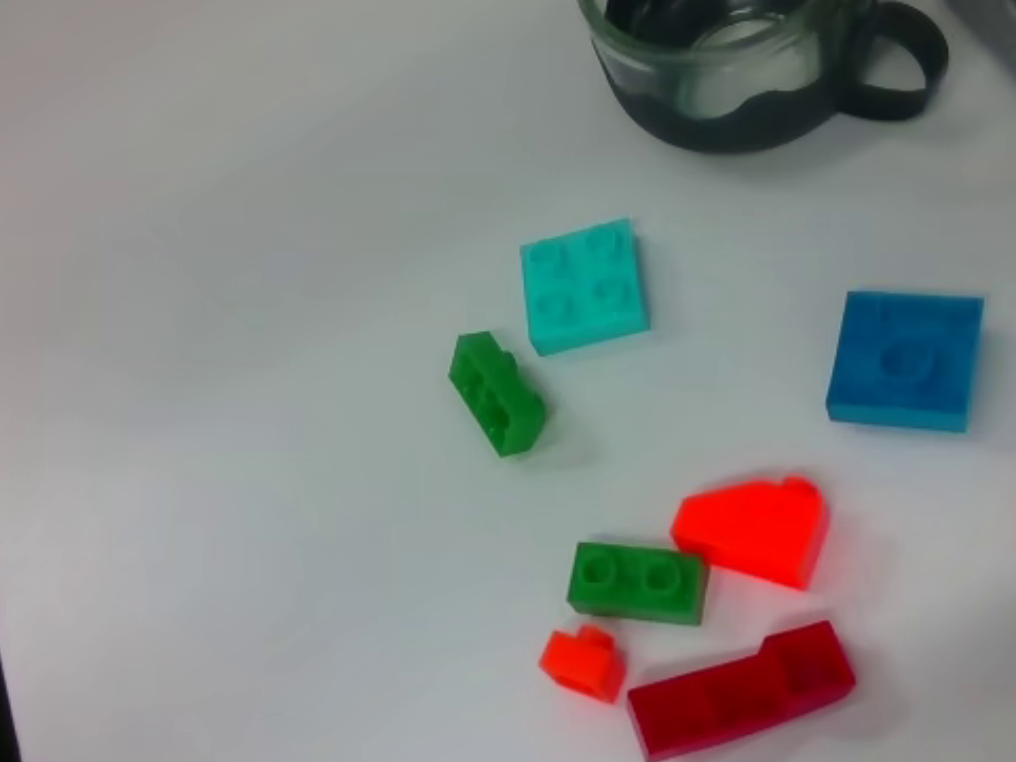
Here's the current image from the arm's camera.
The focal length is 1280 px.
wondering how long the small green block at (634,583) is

3.2 cm

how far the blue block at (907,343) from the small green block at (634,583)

8.7 cm

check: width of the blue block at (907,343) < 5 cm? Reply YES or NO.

YES

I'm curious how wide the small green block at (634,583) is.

1.7 cm

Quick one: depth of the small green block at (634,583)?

30.5 cm

